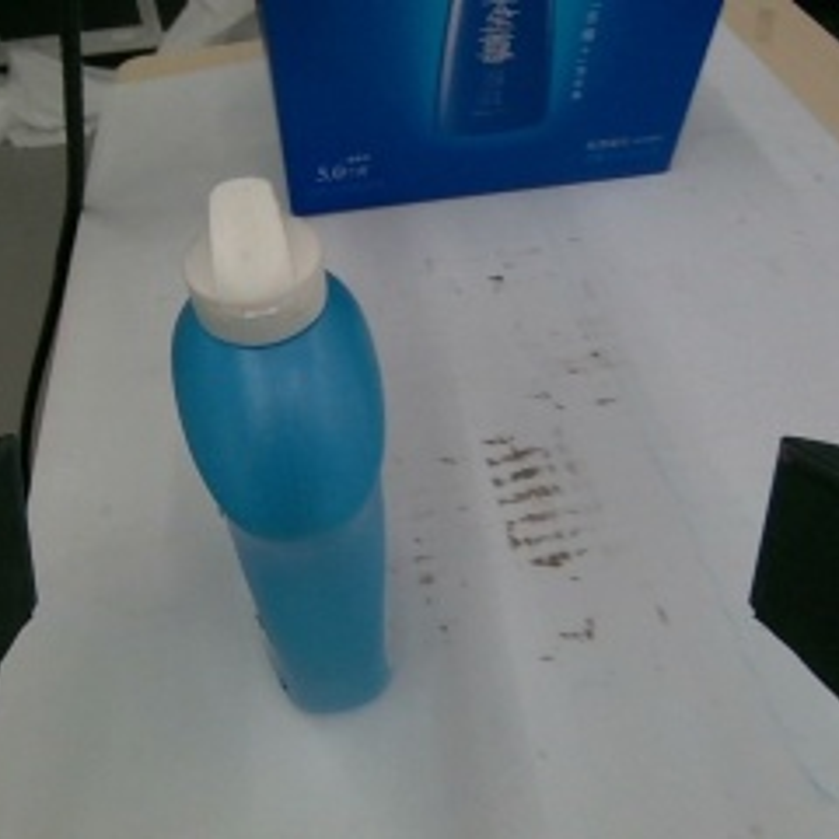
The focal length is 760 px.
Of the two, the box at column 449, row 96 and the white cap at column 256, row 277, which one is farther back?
box
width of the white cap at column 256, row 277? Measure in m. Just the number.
0.03
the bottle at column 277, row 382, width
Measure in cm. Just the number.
5
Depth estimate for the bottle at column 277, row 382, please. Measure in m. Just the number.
0.18
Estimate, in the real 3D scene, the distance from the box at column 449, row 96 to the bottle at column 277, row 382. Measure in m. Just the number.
0.32
